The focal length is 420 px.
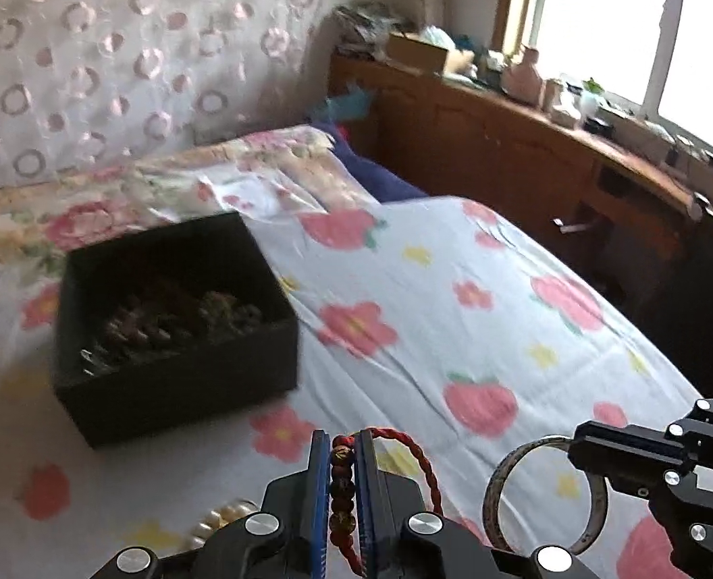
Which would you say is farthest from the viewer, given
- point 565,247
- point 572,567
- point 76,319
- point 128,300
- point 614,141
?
point 614,141

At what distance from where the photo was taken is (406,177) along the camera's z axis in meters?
1.84

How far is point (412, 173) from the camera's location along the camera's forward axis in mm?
1804

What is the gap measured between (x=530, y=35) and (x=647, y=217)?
1165 mm

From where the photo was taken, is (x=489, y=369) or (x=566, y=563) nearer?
(x=566, y=563)

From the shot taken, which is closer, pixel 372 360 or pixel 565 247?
pixel 372 360

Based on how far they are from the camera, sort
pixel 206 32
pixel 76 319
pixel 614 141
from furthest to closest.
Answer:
pixel 206 32
pixel 614 141
pixel 76 319

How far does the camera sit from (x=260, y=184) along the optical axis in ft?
3.49

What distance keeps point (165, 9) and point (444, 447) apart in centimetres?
199.3

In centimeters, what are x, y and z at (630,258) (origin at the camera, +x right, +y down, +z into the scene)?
(90.7, -12.9, 116.1)

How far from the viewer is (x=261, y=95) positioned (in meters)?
1.90

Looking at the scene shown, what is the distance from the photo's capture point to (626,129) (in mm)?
1252

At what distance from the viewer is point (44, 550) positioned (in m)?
0.13

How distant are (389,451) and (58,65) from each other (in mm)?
1960

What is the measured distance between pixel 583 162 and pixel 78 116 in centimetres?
198.9

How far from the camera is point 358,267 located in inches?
13.41

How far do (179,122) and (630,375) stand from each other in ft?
6.68

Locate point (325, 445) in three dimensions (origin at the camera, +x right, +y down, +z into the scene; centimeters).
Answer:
(-0.8, 4.2, 10.7)

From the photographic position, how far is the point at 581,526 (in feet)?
0.59

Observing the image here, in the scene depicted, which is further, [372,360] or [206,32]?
[206,32]

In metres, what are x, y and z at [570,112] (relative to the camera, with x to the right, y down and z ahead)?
(0.752, -0.647, 1.236)

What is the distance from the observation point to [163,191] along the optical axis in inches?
38.97

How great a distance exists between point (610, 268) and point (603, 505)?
4.640ft
